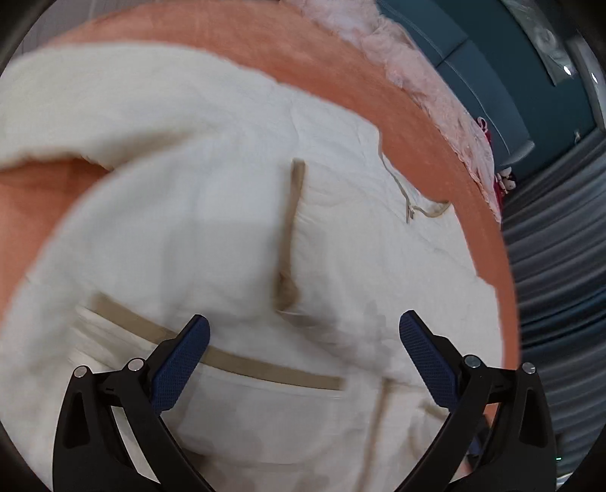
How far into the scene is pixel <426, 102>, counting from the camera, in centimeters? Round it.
84 centimeters
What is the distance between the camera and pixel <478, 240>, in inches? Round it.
23 inches
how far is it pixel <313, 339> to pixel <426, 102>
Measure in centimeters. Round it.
117 centimeters
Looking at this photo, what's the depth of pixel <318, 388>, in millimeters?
124 millimeters
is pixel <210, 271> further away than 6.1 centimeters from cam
Yes
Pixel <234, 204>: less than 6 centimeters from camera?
No
